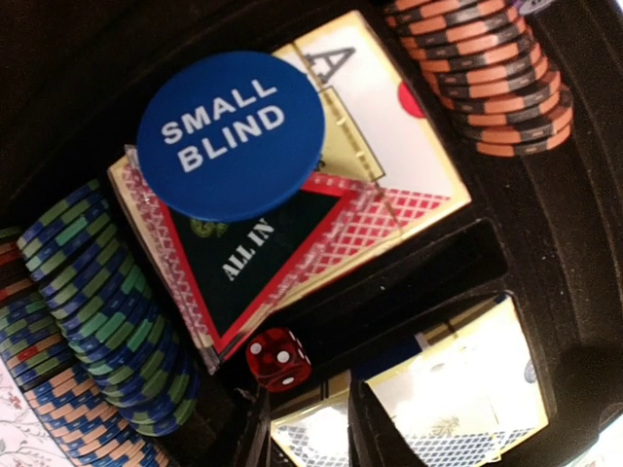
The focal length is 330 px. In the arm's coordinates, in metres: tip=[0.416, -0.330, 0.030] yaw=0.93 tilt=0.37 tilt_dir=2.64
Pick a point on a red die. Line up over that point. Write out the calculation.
Red die: at (279, 365)
Going straight down, the gripper lands at: (310, 388)
Error right in the image ≈ -0.009 m
Error up in the image ≈ 0.012 m
Image right, in the arm's axes = (cos(yaw), sin(yaw)) = (cos(0.93), sin(0.93)) = (0.598, 0.802)
Image up, in the arm's axes = (-sin(yaw), cos(yaw)) = (-0.802, 0.598)
Move = error right × image right + error up × image up = -0.009 × (0.598, 0.802) + 0.012 × (-0.802, 0.598) = (-0.015, 0.000) m
Goal = tip + move = (0.416, -0.330) + (-0.015, 0.000) = (0.401, -0.330) m
Length of the move = √((-0.015)² + 0.000²) = 0.015 m
Lined up before the move (within 0.02 m)? 0.015 < 0.02, so yes
